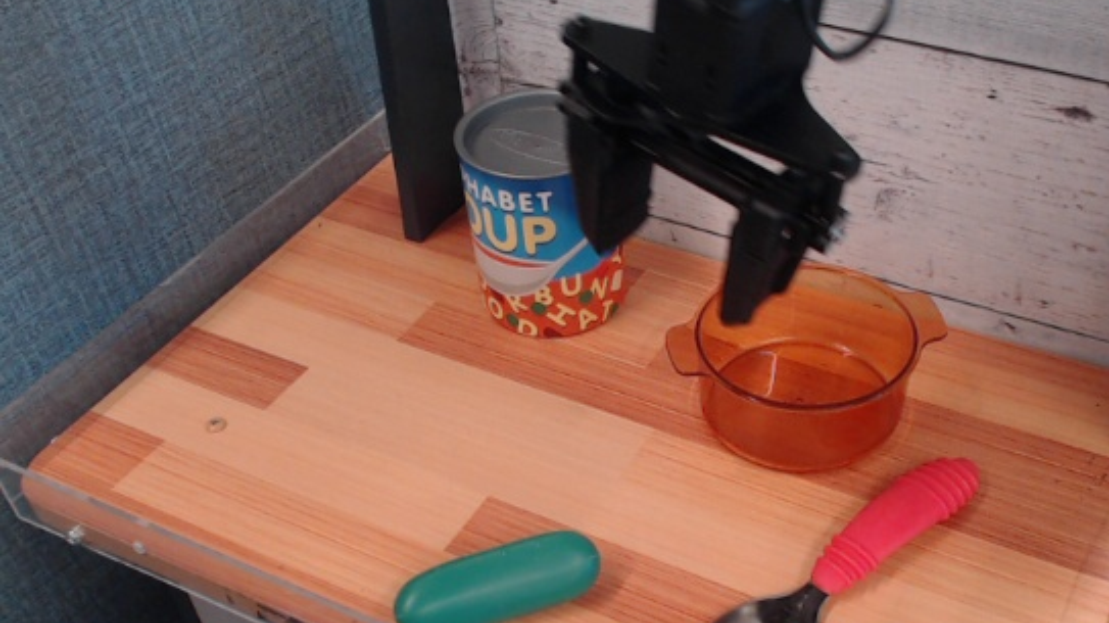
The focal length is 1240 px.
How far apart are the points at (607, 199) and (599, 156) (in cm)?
1.9
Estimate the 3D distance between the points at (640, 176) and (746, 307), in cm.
6.2
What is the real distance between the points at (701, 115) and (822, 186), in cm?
3.9
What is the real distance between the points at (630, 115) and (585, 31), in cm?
2.7
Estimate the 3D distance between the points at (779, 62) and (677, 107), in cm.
3.1
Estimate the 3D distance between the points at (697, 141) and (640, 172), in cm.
3.7
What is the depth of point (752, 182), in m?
0.36
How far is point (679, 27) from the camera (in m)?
0.33
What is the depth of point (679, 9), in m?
0.33
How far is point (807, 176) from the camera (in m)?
0.35
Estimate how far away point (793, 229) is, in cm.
35.4
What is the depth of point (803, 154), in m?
0.34
